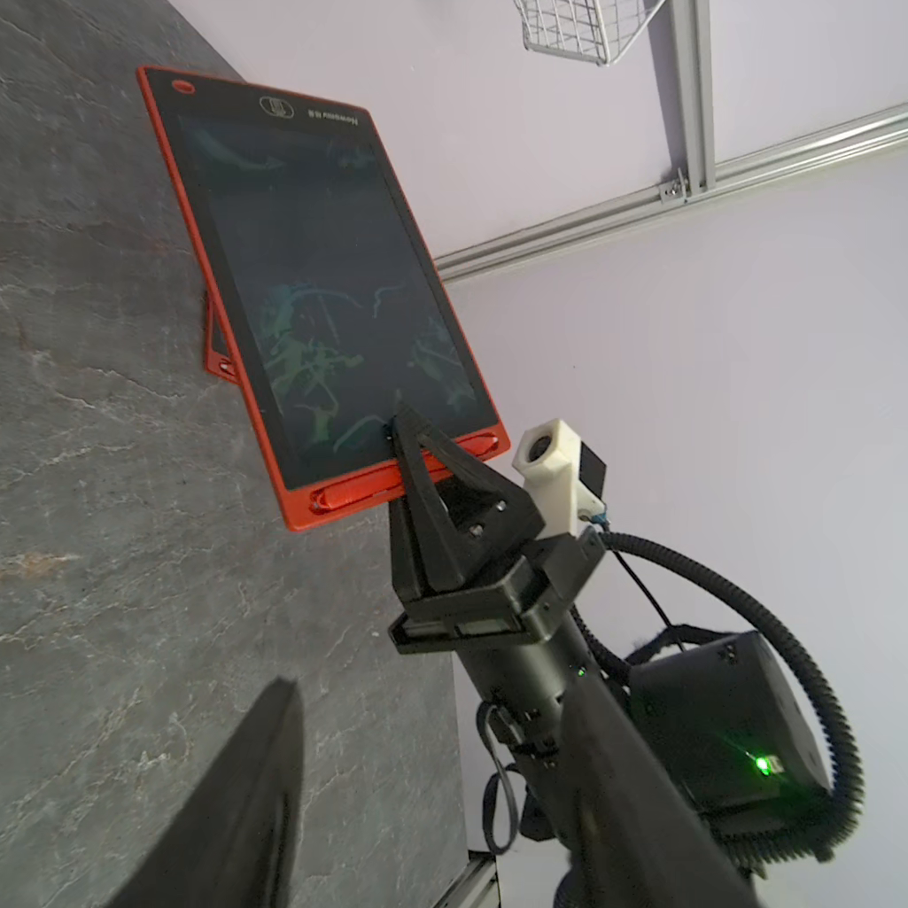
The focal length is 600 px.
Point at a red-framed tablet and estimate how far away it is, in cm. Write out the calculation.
Pixel: (331, 306)
Opposite edges: (256, 85), (402, 495)
Apparent size = √((402 - 256)² + (495 - 85)²) = 435 px
Physical size ≈ 21.1 cm
Depth = focal length × physical size / apparent size = 600 × 21.1 / 435 = 29.1 cm
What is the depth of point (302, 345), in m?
0.269
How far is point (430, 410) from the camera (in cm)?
30.1
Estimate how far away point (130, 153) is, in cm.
40.8
